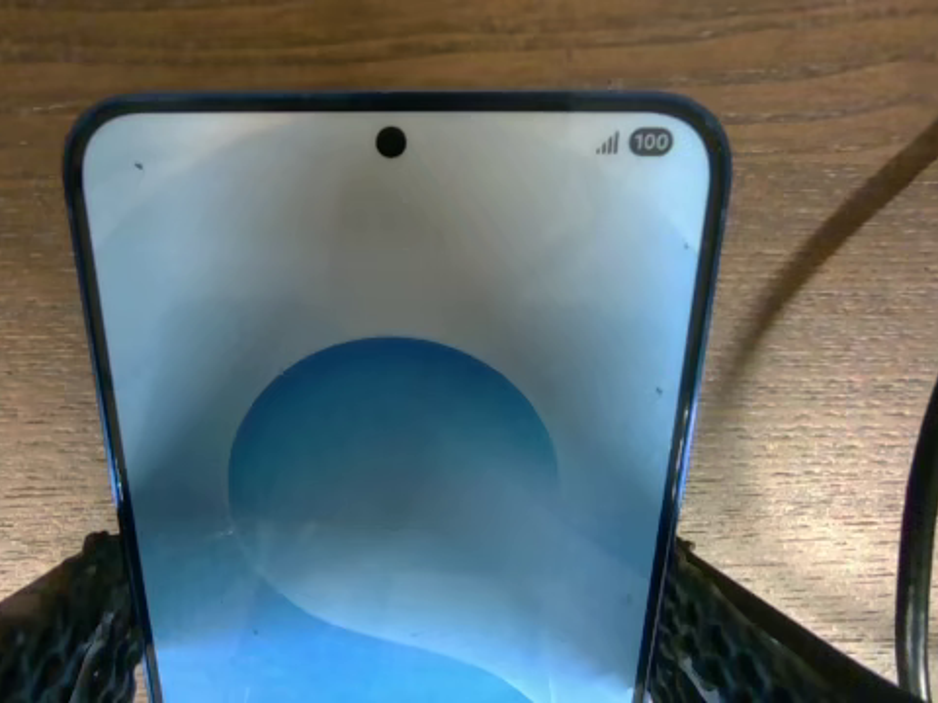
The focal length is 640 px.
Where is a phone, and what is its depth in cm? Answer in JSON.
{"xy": [397, 272], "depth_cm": 7.3}
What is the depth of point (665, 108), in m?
0.068
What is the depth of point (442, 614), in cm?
8.7
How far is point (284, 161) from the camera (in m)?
0.070
